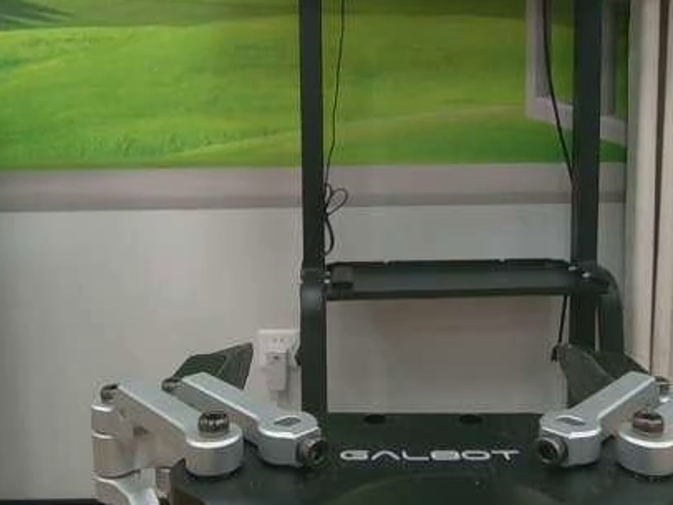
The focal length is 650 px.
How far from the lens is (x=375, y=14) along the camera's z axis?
1.26 meters

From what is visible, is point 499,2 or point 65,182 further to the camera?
point 65,182

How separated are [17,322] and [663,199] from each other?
132.0 cm

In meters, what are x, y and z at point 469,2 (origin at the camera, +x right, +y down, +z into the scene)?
(0.267, -0.501, 1.249)

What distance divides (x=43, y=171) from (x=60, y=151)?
0.05m

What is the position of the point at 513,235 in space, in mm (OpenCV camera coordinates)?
(369, -35, 1331)

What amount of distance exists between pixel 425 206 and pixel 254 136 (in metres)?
0.38

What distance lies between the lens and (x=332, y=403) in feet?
4.59

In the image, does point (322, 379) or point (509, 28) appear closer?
point (322, 379)

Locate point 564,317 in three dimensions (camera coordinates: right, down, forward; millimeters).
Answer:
(444, 125, 1244)

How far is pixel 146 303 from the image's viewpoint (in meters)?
1.39

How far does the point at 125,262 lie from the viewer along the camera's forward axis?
1376 millimetres

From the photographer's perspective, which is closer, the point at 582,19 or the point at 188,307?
the point at 582,19

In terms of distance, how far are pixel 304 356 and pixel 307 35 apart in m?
0.57

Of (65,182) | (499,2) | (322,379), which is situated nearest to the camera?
(322,379)

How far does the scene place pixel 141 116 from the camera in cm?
132.1

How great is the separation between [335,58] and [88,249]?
2.113 ft

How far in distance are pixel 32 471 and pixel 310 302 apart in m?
0.81

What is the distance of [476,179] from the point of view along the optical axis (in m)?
1.31

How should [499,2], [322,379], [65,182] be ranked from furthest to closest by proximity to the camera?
1. [65,182]
2. [499,2]
3. [322,379]

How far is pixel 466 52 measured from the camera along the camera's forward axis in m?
1.27

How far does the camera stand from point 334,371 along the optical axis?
139.1cm

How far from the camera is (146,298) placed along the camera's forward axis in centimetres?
138.9
